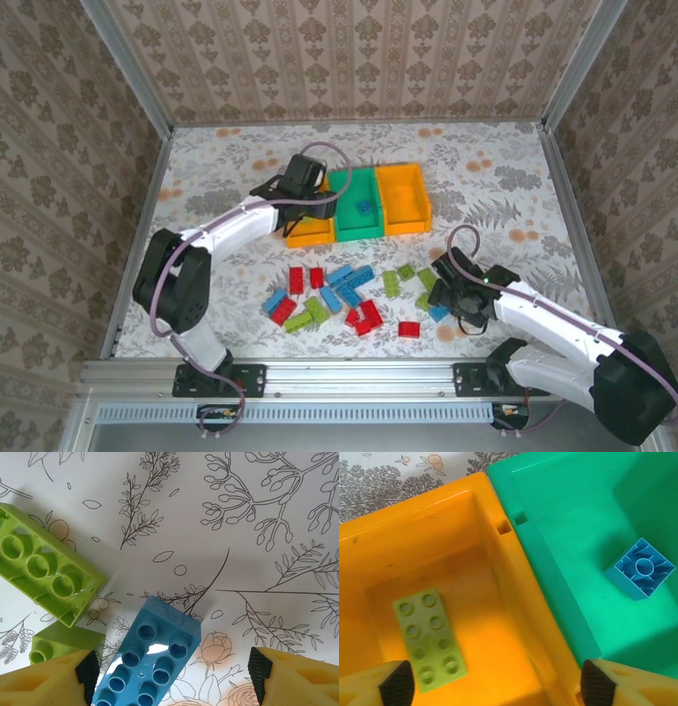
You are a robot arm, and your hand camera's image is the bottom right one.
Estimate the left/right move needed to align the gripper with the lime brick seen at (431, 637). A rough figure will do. Left by 43 millimeters.
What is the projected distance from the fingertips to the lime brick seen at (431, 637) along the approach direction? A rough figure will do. 69 millimeters.
